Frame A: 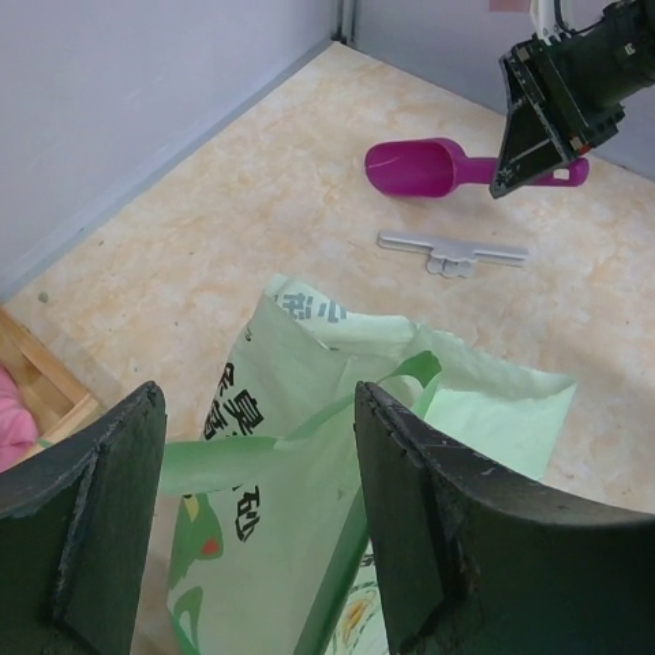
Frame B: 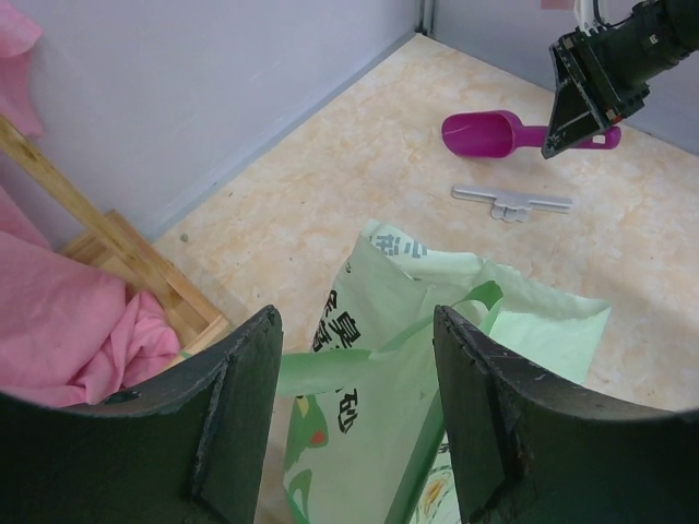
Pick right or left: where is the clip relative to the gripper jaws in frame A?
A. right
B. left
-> A
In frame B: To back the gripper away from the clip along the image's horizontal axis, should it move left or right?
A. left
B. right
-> A
